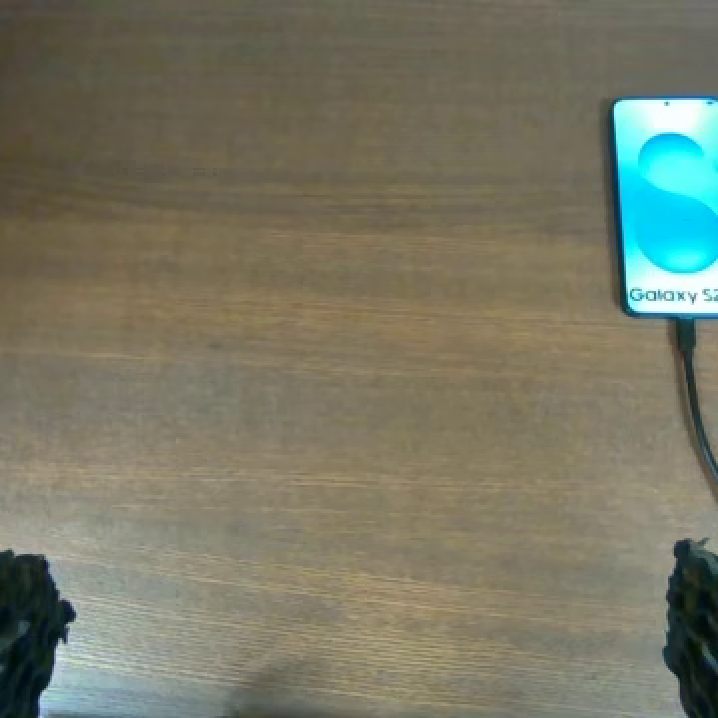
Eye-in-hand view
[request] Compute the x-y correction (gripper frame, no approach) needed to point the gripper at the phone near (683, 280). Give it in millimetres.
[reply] right by 197 mm, down by 61 mm
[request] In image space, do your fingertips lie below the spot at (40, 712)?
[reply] no
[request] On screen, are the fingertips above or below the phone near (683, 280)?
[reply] below
